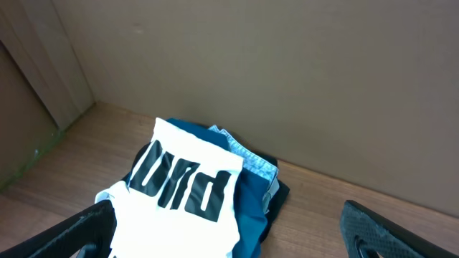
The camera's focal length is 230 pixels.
What's the approach-axis offset to the white garment @ (158,232) from the fingertips? Answer: Approximately 14.9 centimeters.
Estimate the vertical offset, in the gripper's own frame, from the end-effector axis to the white garment @ (158,232). Answer: Go 19.1 centimeters down.
Figure out the distance from the fingertips to the blue garment @ (252,185). Answer: Looks like 30.9 centimeters.
Please report the left/right offset of the white garment @ (158,232) from the gripper. Answer: Around 9.5 centimeters left.
